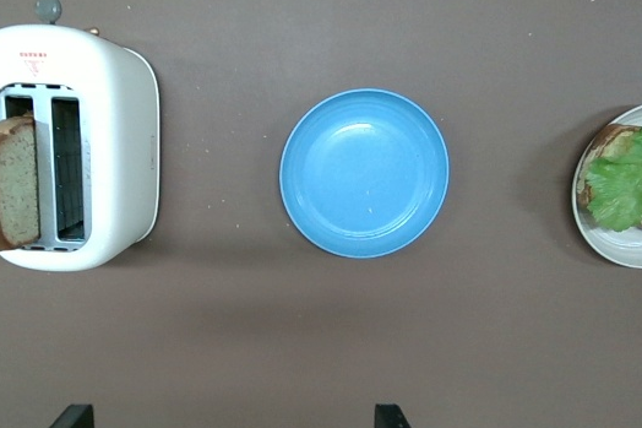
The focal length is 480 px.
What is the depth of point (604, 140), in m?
0.53
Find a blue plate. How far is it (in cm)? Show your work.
Position in the image: (363, 172)
Opposite edges: (279, 173), (449, 173)
Apparent span = 449 - 279 = 170 px
Real span ~ 19.9 cm
Depth = focal length * real span / apparent span = 480 * 19.9 / 170 = 56.2 cm
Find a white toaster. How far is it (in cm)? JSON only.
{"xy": [117, 133], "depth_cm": 43.1}
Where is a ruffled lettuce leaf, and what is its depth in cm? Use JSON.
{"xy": [624, 180], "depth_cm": 52.2}
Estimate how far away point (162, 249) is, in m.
0.61
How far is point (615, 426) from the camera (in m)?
0.64
